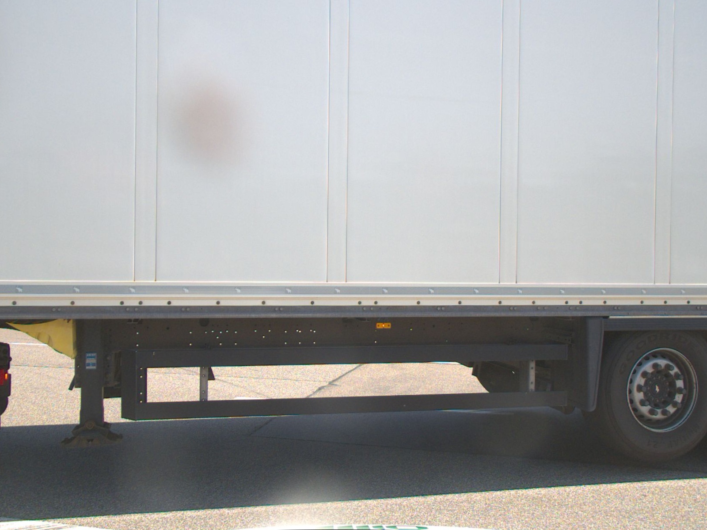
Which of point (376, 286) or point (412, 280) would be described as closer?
point (376, 286)

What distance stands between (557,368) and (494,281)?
2.93ft

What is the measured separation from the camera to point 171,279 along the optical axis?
4711 mm

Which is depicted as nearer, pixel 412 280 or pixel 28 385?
pixel 28 385

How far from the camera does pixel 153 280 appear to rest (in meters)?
4.68

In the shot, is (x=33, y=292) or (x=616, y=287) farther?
(x=616, y=287)

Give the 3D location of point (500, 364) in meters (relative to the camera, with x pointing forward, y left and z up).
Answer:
(6.96, -1.43, -0.92)

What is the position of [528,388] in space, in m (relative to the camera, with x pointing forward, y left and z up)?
(7.20, -1.75, -1.18)

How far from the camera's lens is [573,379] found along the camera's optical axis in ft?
17.3

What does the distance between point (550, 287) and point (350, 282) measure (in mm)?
1392

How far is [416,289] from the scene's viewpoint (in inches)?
188

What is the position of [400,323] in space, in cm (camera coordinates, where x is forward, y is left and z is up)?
(483, -32, -37)

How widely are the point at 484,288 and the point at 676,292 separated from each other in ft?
4.77

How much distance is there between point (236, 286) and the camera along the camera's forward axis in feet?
14.8

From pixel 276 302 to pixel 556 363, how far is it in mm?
2307

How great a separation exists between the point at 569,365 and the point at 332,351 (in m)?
2.47

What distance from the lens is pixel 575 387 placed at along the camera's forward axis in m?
5.21

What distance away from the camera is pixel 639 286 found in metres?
5.33

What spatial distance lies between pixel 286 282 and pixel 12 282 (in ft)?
5.78

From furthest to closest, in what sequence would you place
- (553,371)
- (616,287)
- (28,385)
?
(553,371) → (616,287) → (28,385)

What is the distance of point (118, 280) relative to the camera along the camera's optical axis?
4.66m

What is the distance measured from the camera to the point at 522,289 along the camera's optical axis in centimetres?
494

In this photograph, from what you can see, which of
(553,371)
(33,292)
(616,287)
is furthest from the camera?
(553,371)
